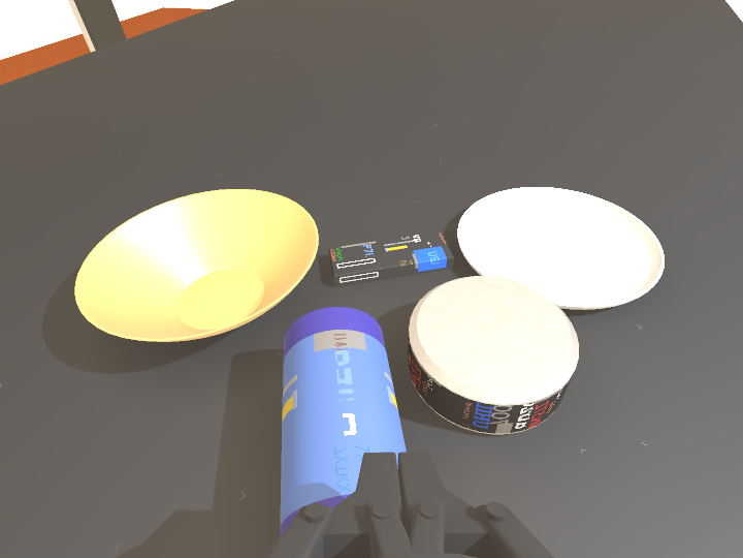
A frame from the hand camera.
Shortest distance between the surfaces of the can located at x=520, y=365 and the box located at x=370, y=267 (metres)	0.042
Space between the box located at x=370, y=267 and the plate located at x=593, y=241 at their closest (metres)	0.007
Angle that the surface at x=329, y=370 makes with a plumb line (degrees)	87
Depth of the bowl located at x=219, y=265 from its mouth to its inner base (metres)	0.041
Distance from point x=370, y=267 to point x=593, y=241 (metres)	0.166
